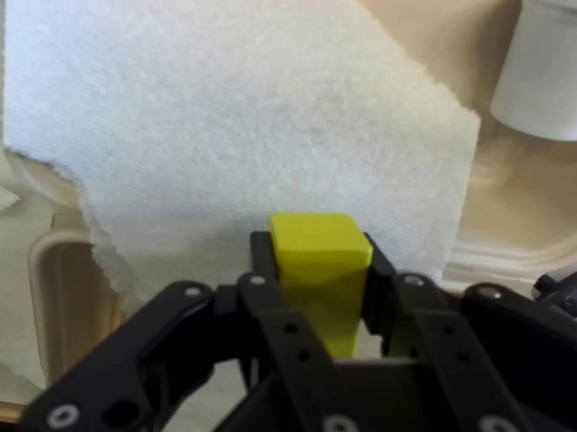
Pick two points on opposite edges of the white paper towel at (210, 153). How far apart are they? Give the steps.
Real size ≈ 17.8 cm
Endpoints: (14, 153), (473, 153)
Size in the image = 473 - 14 = 459 px
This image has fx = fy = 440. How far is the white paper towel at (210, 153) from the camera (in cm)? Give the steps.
Depth = focal length * real size / size in the image = 440 * 17.8 / 459 = 17.1 cm
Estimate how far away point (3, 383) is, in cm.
27.8
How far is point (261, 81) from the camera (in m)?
0.170
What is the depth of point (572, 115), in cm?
15.8
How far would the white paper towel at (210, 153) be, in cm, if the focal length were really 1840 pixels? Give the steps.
Depth = focal length * real size / size in the image = 1840 * 17.8 / 459 = 71.4 cm
